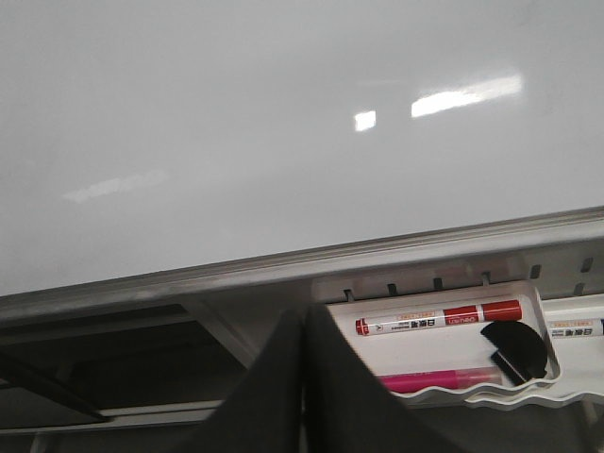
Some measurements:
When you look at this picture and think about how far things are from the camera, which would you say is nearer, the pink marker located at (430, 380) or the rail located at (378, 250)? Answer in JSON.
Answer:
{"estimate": "rail"}
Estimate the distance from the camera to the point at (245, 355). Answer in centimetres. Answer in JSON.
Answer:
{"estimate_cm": 51.0}
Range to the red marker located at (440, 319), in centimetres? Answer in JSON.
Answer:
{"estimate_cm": 42.2}
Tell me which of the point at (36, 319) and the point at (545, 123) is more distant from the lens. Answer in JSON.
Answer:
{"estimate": "point at (36, 319)"}
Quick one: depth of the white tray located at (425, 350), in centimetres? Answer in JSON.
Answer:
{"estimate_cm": 41.6}
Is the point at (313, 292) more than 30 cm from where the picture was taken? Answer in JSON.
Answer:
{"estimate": true}
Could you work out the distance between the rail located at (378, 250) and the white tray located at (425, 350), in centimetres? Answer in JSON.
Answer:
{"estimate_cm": 16.6}
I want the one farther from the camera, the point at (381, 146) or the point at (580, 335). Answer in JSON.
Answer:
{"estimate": "point at (580, 335)"}
